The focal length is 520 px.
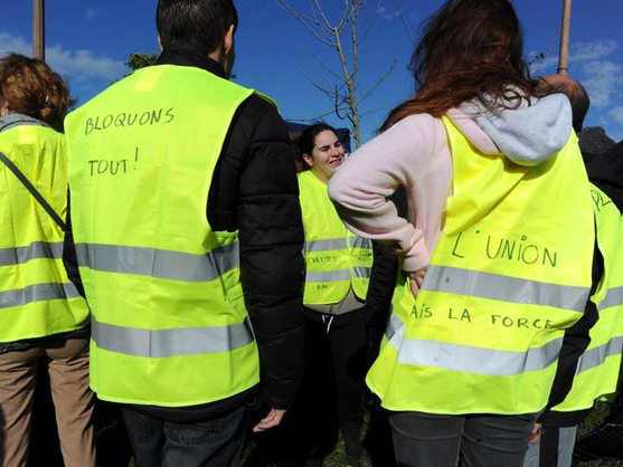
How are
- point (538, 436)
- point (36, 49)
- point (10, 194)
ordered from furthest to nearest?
point (36, 49), point (10, 194), point (538, 436)

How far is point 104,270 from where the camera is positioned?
158 cm

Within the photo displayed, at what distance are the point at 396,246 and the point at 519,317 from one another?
15.4 inches

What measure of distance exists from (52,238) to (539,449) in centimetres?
225

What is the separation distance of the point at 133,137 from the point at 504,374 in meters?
1.23

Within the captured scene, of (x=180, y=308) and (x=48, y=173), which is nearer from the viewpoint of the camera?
(x=180, y=308)

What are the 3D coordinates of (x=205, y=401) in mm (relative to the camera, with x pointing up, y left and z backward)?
(-486, 306, -1513)

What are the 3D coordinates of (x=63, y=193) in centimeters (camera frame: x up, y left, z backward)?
(18, 113, -239)

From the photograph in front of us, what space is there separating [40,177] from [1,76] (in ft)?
1.78

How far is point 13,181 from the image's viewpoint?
227cm

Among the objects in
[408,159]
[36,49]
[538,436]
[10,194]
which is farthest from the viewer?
[36,49]

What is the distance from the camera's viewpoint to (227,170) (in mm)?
1457

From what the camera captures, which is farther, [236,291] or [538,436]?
[538,436]

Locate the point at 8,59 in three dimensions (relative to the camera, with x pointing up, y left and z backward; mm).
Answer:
(818, 1426, -2473)

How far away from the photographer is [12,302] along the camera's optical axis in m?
2.28

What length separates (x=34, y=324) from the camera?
226 cm

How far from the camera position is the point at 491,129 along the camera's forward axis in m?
1.36

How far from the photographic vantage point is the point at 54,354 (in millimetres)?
2413

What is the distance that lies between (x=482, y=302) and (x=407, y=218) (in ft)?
1.10

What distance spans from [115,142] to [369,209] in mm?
750

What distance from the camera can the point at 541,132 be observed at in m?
1.32

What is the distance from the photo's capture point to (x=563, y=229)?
145 cm
